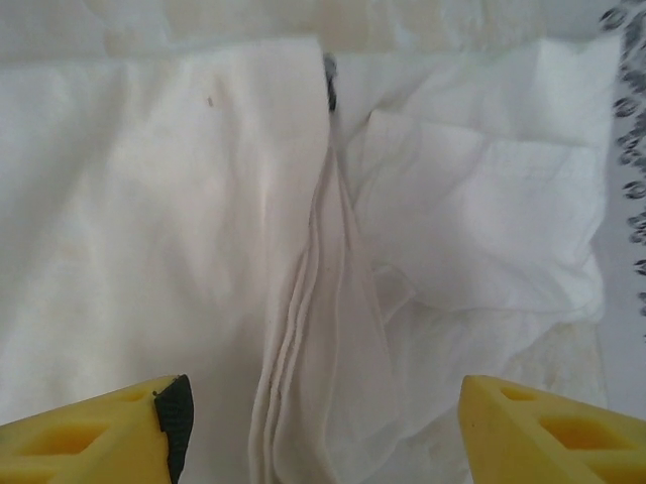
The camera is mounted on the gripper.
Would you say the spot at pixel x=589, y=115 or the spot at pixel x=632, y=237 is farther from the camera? the spot at pixel x=632, y=237
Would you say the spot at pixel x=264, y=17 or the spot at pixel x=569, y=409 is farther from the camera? the spot at pixel x=264, y=17
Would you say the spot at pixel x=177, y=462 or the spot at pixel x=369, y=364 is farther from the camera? the spot at pixel x=369, y=364
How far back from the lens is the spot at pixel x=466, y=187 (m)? 0.213 meters
